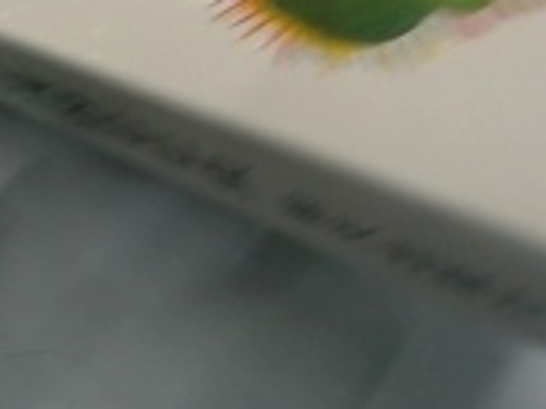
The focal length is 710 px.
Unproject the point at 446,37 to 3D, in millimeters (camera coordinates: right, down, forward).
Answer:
(20, -20, 85)

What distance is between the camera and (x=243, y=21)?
0.086 meters

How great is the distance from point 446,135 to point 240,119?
0.022 metres

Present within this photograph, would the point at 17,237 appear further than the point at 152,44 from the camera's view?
Yes

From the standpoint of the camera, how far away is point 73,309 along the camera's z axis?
0.110 metres

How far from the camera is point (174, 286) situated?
4.53 inches

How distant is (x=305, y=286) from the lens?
12.0 cm

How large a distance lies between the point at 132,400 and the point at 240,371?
0.68 inches

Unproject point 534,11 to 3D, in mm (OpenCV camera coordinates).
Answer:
(31, -23, 87)

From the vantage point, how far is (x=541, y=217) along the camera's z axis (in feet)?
0.235

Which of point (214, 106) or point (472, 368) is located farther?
point (472, 368)

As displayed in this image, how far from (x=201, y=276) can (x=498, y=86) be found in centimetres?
5.7

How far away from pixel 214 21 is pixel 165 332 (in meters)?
0.051

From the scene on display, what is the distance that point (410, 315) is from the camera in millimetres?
123

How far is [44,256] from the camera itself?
11.2 cm

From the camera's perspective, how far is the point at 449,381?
12.0 centimetres

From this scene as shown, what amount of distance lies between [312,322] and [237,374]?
15 millimetres

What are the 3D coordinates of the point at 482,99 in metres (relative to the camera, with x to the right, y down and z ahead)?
(0.022, -0.012, 0.079)

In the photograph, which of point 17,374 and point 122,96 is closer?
point 122,96

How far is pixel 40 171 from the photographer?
0.118m

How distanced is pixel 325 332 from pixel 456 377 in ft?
0.074
